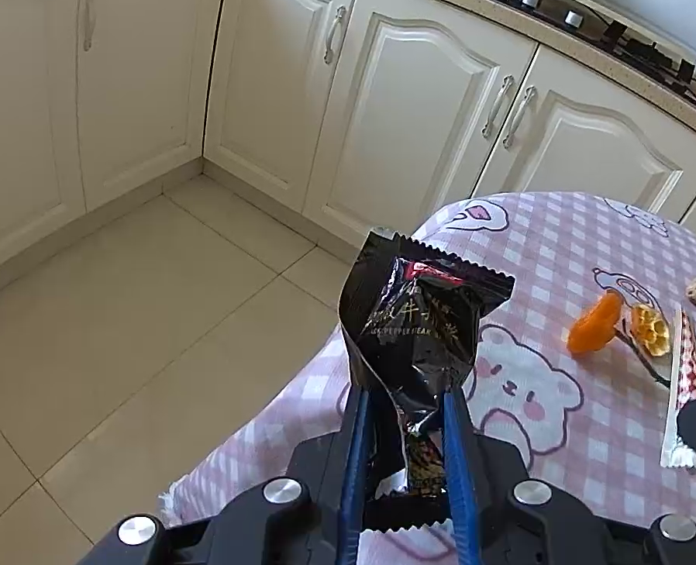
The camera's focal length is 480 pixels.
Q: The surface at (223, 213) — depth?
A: 1.388m
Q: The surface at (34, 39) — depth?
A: 0.720m
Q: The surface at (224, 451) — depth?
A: 0.272m
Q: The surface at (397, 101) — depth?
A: 0.994m
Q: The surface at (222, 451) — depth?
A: 0.276m
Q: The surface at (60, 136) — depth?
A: 0.932m
